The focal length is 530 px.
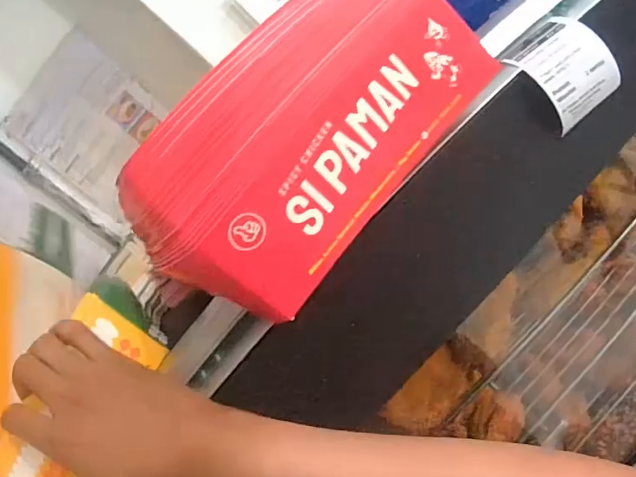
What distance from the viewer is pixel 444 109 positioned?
25.8 centimetres

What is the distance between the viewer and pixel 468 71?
257 mm

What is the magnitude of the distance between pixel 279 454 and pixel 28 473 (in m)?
0.182

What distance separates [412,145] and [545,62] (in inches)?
4.74

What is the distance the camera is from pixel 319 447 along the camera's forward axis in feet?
0.887

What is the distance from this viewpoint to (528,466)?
0.787 ft

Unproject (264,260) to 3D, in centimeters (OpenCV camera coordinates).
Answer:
(-2.4, 1.0, 23.8)

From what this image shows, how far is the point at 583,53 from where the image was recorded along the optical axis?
0.292 metres

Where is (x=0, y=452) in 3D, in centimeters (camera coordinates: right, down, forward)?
(-22.5, 13.0, 29.4)

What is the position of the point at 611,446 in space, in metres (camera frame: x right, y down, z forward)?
(0.379, 0.264, 0.571)

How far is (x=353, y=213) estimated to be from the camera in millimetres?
251

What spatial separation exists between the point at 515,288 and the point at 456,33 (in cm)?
26.3

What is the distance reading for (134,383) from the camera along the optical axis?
0.293 metres

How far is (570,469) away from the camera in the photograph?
0.772 ft

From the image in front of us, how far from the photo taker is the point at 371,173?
249mm
